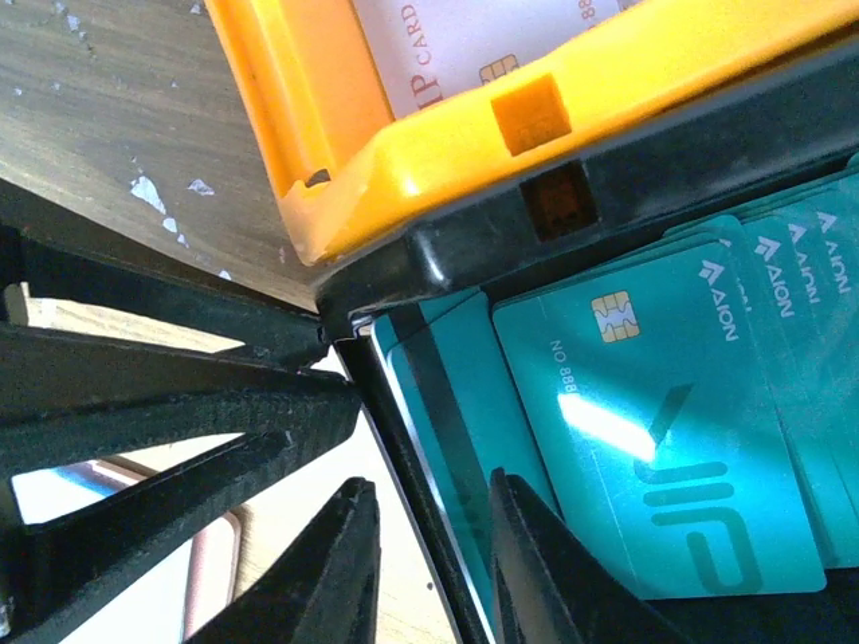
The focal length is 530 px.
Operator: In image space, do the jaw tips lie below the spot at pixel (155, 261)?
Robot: yes
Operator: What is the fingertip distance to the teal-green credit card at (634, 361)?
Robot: roughly 56 mm
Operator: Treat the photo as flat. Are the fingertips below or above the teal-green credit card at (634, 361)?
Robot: below
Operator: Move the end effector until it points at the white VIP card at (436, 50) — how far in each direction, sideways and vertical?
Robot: right: 1 mm, then up: 75 mm
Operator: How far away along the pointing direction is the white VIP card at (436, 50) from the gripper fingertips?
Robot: roughly 61 mm
